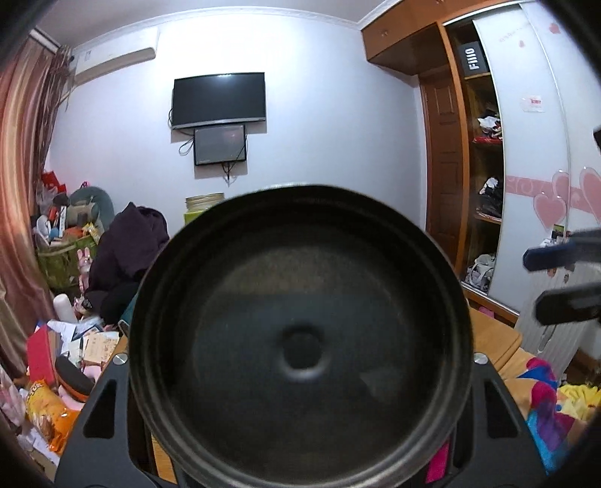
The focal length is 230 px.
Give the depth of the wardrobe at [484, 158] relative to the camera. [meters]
1.16 meters

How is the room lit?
The room is fairly brightly lit, with the pale wall looking bright and the round object in front looking dark.

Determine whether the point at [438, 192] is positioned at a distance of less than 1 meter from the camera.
nope

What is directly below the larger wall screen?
a smaller dark screen

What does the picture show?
A large round black object, like a pan or lid, fills the middle of a cluttered room with wall-mounted screens, an air conditioner, a curtain and a wardrobe.

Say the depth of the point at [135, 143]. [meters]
1.33 meters

